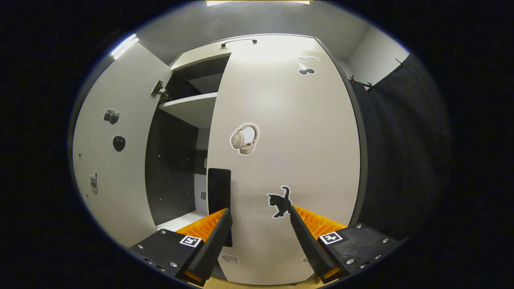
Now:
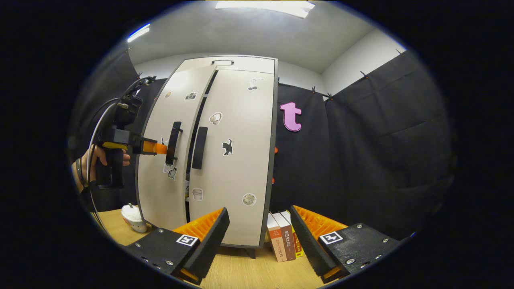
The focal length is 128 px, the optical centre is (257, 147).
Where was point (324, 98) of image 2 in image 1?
[366, 88]
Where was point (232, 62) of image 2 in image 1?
[254, 41]
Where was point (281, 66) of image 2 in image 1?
hidden
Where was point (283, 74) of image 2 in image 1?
hidden
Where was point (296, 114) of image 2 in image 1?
hidden
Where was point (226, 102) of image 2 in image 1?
[265, 101]
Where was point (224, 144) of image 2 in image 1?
[276, 198]
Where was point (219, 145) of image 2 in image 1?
[266, 199]
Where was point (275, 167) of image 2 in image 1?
hidden
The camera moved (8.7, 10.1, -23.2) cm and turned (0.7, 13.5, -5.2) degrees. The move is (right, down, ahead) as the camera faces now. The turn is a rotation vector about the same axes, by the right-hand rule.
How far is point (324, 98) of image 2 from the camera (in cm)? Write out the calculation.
In image 1: (366, 88)
Lens distortion: too large to triangulate
Estimated depth: about 113.9 cm
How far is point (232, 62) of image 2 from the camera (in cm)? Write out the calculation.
In image 1: (254, 41)
Lens distortion: too large to triangulate
Estimated depth: about 50.4 cm
